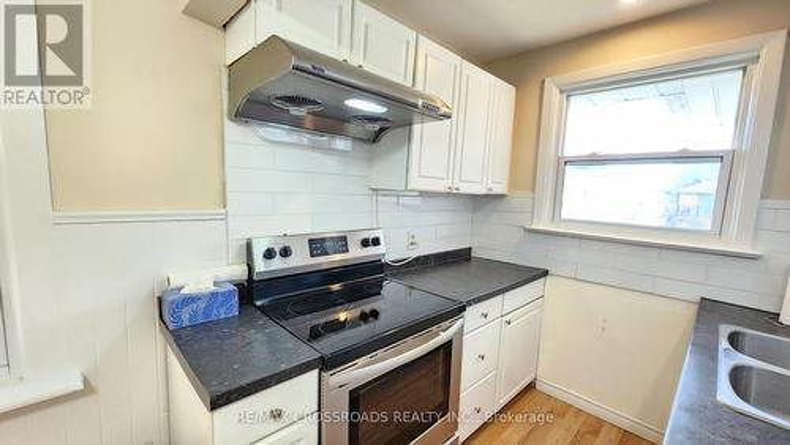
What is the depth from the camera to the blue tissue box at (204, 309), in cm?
118.8
